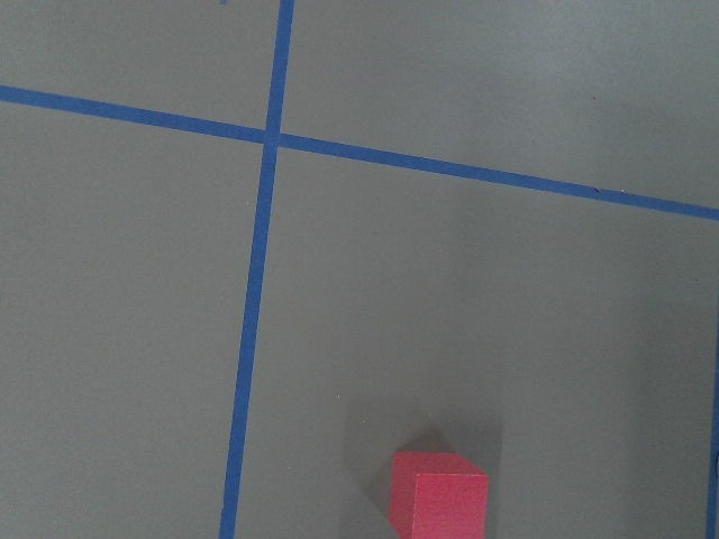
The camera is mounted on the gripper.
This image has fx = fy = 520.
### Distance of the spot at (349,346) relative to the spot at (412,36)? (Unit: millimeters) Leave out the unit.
237

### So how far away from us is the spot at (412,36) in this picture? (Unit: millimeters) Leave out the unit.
394

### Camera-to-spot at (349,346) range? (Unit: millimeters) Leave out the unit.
375

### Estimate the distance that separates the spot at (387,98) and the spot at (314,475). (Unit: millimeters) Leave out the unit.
278

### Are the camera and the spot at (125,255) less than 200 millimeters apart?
no

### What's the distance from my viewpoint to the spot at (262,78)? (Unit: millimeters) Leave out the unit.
367

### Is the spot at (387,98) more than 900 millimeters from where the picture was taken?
no

